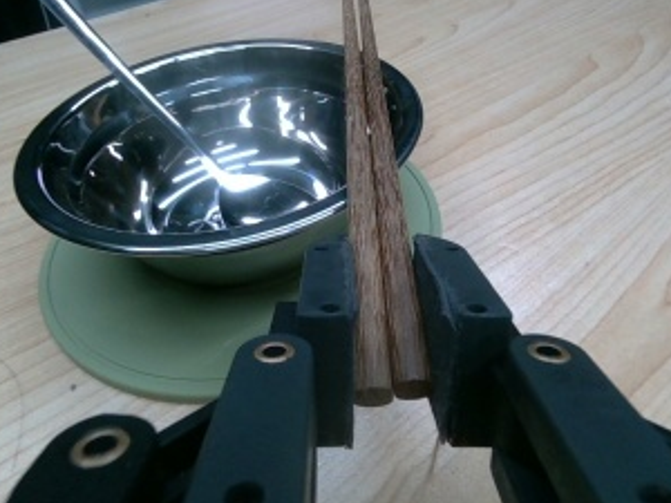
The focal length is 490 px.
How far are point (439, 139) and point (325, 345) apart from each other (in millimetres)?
189

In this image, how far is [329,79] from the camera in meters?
0.205

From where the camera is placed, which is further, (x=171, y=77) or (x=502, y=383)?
(x=171, y=77)

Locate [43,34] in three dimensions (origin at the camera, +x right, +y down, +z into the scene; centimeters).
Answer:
(-23.6, -17.6, 38.9)

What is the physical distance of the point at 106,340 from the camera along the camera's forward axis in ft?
0.534

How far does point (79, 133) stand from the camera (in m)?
0.181

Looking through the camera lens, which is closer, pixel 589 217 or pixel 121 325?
pixel 121 325

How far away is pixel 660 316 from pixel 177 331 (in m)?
0.161

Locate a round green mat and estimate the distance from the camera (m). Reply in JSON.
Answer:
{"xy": [128, 327], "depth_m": 0.166}

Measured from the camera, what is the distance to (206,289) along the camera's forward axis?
174 millimetres

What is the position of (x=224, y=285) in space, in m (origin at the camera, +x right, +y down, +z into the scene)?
(-0.038, 0.012, 0.169)

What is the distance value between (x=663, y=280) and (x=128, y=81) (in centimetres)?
21.7

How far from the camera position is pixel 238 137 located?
212 mm

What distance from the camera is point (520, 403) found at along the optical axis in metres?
0.066

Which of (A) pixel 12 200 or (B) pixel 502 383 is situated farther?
(A) pixel 12 200

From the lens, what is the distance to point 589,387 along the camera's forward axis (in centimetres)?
6.2

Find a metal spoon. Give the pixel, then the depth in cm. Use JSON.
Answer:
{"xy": [117, 68], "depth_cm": 19.8}

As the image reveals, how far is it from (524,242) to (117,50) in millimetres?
323

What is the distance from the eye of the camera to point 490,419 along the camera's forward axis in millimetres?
78

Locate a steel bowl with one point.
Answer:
[137, 222]
